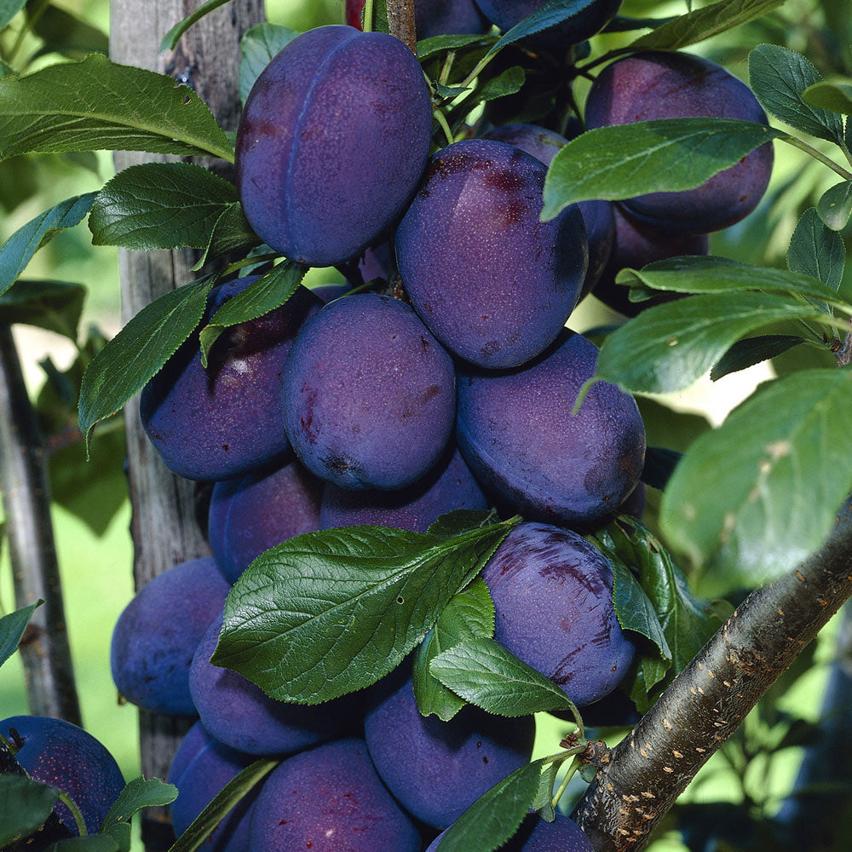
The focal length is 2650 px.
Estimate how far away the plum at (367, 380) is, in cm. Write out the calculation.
Edge pixels: (367, 293), (367, 489)
Real span ≈ 4.5 cm
Span in pixels = 489 − 293 = 196 px
Depth = focal length × real span ÷ span in pixels = 2650 × 4.5 ÷ 196 = 60.8 cm
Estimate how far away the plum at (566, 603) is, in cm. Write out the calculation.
Edge pixels: (493, 554), (630, 665)
Real span ≈ 4.1 cm
Span in pixels = √((630 − 493)² + (665 − 554)²) = 176 px
Depth = focal length × real span ÷ span in pixels = 2650 × 4.1 ÷ 176 = 61.7 cm
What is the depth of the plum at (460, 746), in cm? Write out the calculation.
Edge pixels: (412, 815), (533, 717)
Real span ≈ 3.6 cm
Span in pixels = √((533 − 412)² + (815 − 717)²) = 156 px
Depth = focal length × real span ÷ span in pixels = 2650 × 3.6 ÷ 156 = 61.2 cm
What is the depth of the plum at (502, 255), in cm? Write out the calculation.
Edge pixels: (489, 139), (489, 369)
Real span ≈ 5.3 cm
Span in pixels = 369 − 139 = 230 px
Depth = focal length × real span ÷ span in pixels = 2650 × 5.3 ÷ 230 = 61.1 cm
